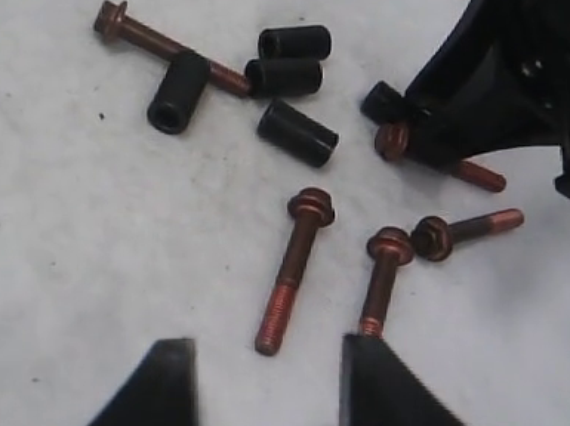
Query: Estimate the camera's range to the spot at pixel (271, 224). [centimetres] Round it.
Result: roughly 30 centimetres
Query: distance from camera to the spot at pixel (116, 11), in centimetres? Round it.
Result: roughly 30 centimetres
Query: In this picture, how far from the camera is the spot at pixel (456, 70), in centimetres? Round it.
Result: roughly 31 centimetres
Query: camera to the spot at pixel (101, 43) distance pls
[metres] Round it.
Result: roughly 0.31 metres
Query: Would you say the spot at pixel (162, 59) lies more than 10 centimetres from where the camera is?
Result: yes
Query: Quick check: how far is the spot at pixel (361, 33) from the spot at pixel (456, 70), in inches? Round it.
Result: roughly 4 inches
